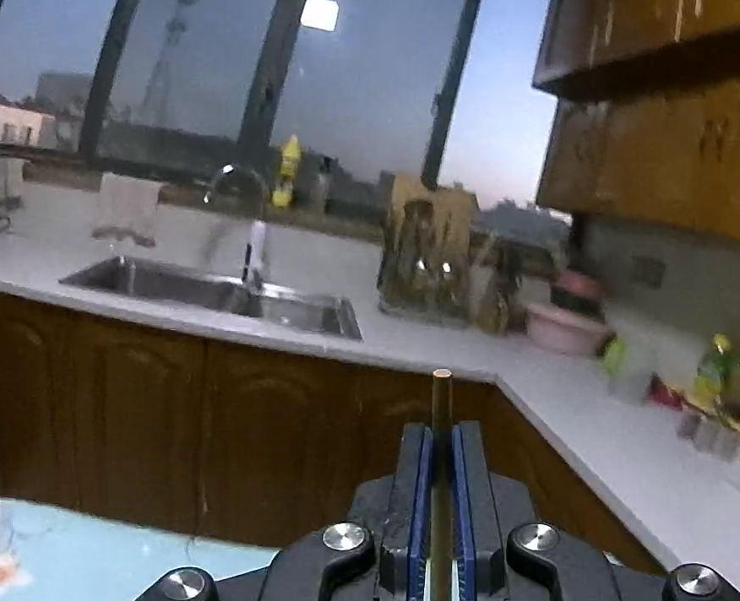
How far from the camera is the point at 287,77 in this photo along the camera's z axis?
1.776 m

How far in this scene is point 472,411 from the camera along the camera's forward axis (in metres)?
1.301

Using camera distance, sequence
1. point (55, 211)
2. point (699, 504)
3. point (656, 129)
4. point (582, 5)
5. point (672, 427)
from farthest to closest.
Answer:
1. point (55, 211)
2. point (582, 5)
3. point (656, 129)
4. point (672, 427)
5. point (699, 504)

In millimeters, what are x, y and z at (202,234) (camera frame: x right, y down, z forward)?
(-562, -219, 1670)

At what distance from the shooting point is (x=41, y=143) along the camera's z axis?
1670 mm

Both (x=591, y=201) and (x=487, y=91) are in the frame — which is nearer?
(x=591, y=201)

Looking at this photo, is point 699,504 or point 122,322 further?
point 122,322

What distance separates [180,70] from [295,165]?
0.628m

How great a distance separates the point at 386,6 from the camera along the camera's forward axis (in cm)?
177.1

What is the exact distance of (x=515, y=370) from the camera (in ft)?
4.319

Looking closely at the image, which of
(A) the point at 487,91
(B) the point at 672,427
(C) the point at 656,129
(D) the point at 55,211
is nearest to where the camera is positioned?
(B) the point at 672,427

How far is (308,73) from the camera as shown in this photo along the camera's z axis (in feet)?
5.855

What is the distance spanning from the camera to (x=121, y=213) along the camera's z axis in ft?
5.266

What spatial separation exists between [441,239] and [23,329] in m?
1.233

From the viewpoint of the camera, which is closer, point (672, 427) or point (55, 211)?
point (672, 427)

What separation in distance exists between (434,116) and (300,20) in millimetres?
636

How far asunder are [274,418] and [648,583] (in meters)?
1.241

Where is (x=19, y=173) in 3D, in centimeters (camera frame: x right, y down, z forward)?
(-126.5, -44.4, 151.1)

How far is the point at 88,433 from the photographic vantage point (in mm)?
1196

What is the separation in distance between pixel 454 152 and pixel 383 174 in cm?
28.2

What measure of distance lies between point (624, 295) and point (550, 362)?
1.419ft

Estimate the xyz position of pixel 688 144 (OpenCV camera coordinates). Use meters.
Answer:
(0.748, -0.379, 1.034)

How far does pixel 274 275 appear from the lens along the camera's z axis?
1.707 m
